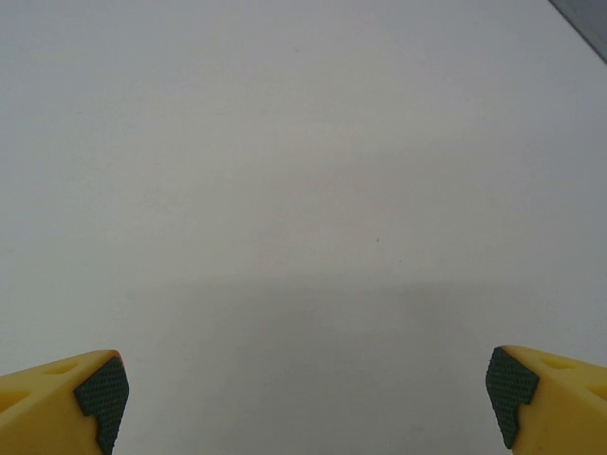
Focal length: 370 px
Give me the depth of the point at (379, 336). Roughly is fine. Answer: 0.17m
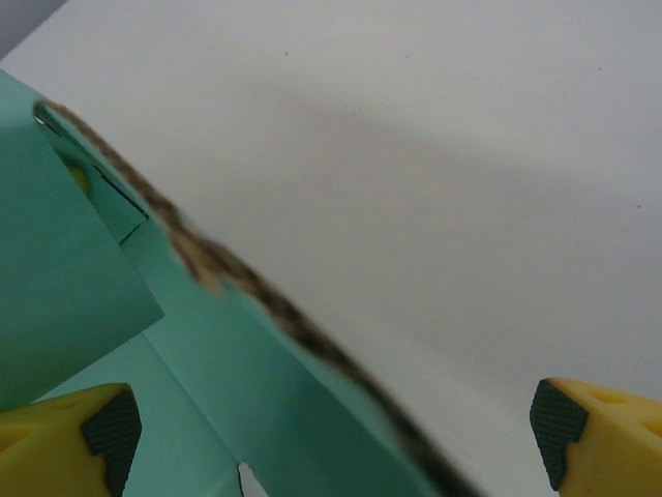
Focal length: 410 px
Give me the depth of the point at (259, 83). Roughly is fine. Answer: 0.35m
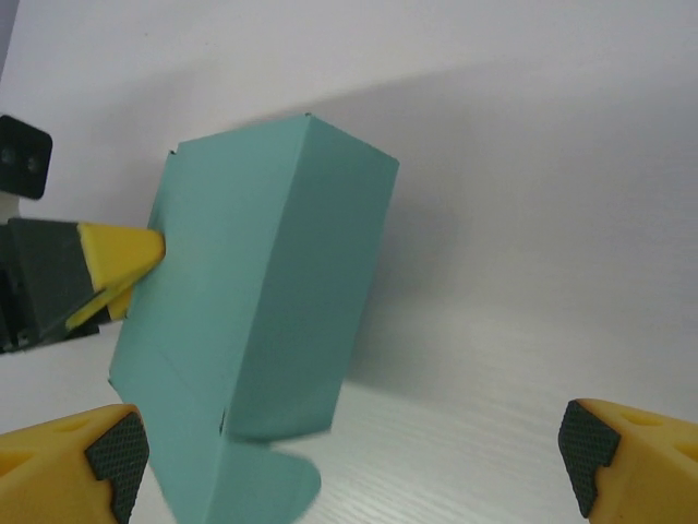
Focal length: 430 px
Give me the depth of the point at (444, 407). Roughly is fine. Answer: 0.17m
